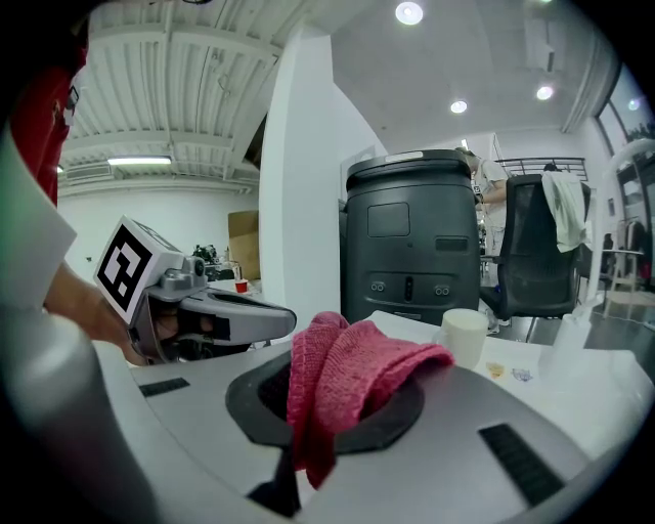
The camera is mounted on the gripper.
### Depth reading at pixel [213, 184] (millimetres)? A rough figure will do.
~2697 mm

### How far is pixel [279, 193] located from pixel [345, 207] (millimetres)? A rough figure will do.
~351 mm

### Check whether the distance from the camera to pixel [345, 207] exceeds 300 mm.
yes

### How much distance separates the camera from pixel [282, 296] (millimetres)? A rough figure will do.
~477 mm

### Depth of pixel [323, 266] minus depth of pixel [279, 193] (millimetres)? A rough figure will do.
~111 mm

